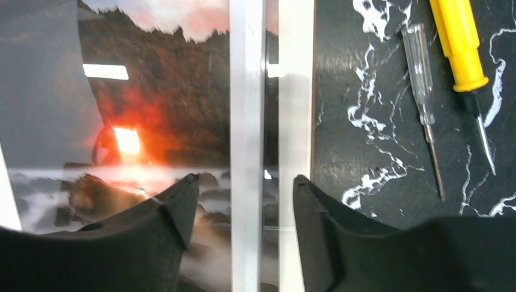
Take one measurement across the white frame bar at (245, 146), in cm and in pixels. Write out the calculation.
Real size: about 2.7 cm
Endpoints: (230, 146), (263, 146)
Size in pixels = 263 - 230 = 33 px
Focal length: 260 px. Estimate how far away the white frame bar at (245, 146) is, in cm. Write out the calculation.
Depth = focal length * real size / size in pixels = 260 * 2.7 / 33 = 21.3 cm
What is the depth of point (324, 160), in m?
0.214
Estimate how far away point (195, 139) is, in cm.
21.9
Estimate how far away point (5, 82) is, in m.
0.225
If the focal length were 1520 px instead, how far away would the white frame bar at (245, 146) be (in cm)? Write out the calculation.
Depth = focal length * real size / size in pixels = 1520 * 2.7 / 33 = 124.4 cm
